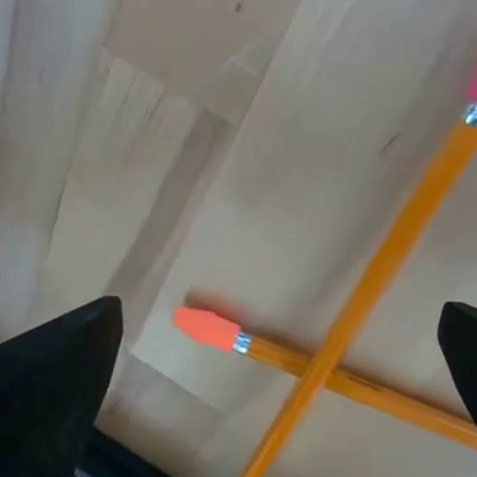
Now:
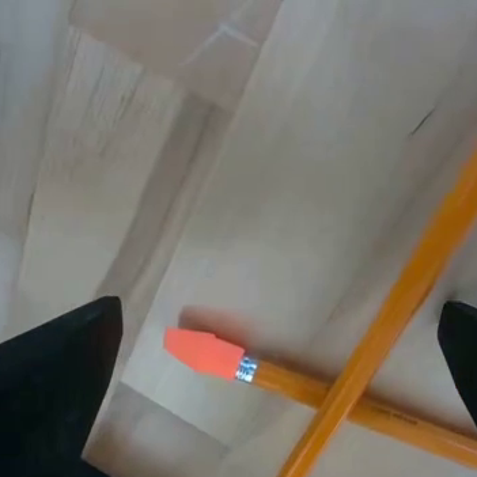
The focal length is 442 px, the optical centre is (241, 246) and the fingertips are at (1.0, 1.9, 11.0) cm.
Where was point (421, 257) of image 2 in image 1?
[386, 249]
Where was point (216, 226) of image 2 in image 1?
[220, 221]
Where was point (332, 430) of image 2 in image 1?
[310, 397]
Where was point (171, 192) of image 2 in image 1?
[184, 191]
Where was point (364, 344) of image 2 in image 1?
[340, 321]
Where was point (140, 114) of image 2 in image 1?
[160, 126]
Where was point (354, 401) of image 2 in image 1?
[329, 371]
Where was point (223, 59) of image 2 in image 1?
[232, 84]
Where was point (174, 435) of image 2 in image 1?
[176, 403]
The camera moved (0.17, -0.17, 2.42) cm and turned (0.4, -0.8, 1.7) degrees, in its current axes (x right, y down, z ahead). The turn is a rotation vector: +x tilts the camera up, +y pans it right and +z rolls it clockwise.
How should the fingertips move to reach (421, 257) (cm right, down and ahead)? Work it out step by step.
Match in image 1: (386, 249)
Lens distortion: small
Corrected for the turn = (386, 249) rotated by (-0.4, 0.8, -1.7) degrees = (393, 248)
Disparity in x = 393 - 421 = -28 px
Pixels from centre = 393 - 241 = 152 px
Depth = (focal length * move right - pixels from centre * move ahead) / disparity = (442 * 0.17 - 152 * 2.42) / (-28) = (75.14 - 367.84) / (-28) = -292.7 / (-28) = 10.5 cm
Right of the camera = (x - centre x) * depth / focal length = (421 - 241) * 10.5 / 442 = 4.3 cm
Down from the camera = (y - centre y) * depth / focal length = (257 - 246) * 10.5 / 442 = 0.3 cm
Offset = (right, down, depth) - fingertips = (4.3, 0.3, 10.5) - (1.0, 1.9, 11.0) = (3.3, -1.6, -0.5) cm
Is that point where the fingertips would close? maybe
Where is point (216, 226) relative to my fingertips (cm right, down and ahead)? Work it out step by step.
Match in image 1: (220, 221)
Lens distortion: small, but there's too little parallax to triangulate reliably
Depth: about 12.1 cm
Right of the camera = (x - centre x) * depth / focal length = (216 - 241) * 12.1 / 442 = -0.7 cm
Down from the camera = (y - centre y) * depth / focal length = (226 - 246) * 12.1 / 442 = -0.5 cm
Offset = (right, down, depth) - fingertips = (-0.7, -0.5, 12.1) - (1.0, 1.9, 11.0) = (-1.7, -2.4, 1.1) cm
Is that point where the fingertips would close? no
